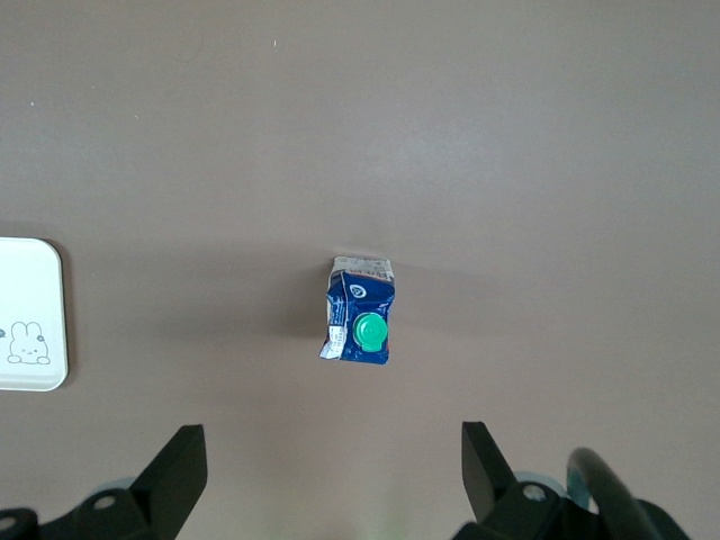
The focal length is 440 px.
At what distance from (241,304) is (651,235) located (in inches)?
22.75

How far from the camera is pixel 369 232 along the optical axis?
0.595 metres

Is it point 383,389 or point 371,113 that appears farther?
point 383,389

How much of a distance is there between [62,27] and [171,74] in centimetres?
14.6

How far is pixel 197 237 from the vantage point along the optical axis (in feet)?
1.958

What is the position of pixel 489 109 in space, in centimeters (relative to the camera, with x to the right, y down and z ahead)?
(16.6, -21.2, 56.7)

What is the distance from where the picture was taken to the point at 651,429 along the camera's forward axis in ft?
2.118

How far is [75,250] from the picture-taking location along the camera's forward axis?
599 millimetres

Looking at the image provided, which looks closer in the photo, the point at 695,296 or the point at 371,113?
the point at 371,113

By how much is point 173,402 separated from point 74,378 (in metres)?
0.148

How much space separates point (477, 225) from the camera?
23.35 inches

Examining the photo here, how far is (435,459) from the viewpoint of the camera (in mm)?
654

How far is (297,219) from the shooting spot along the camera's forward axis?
592 mm

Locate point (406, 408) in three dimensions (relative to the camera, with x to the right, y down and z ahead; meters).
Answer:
(0.065, 0.202, 0.640)

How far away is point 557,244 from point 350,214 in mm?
288

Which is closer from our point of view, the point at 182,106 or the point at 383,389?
the point at 182,106

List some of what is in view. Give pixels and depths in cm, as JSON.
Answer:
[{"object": "milk", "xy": [360, 324], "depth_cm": 40.5}, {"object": "tray", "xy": [29, 316], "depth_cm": 60.9}]

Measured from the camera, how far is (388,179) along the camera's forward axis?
583 millimetres
